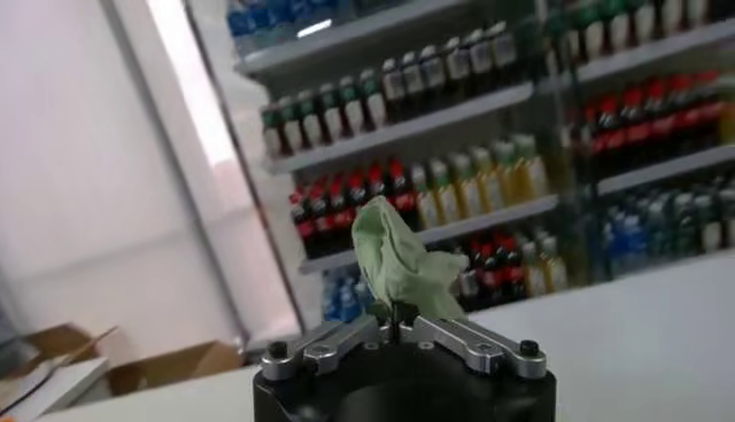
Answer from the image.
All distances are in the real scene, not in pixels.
[request] How far do you reckon the point at [225, 139] is from the point at [417, 150]? Round it.
[reply] 0.9 metres
[request] is the point at [717, 264] further away than 0.87 metres from cam
Answer yes or no.
[reply] no
[request] Can you tell me which is farther away, the point at [94, 290] or the point at [214, 380]?
[reply] the point at [94, 290]
[request] What distance is there between the point at [106, 117] and the point at [94, 290]? Round it.
[reply] 0.9 metres
[request] farther from camera: the point at [417, 150] or the point at [106, 117]?
[reply] the point at [106, 117]
[request] Estimate, in the real 3D scene, the distance from the point at [214, 380] to the point at [269, 227]. Round it.
[reply] 0.6 metres
[request] Can you tell how far the point at [225, 139] is from the camera? Round it.
[reply] 1.8 metres
[request] Is the separation between the point at [269, 227] and the camera under 0.9 metres? Answer yes or no.
[reply] no
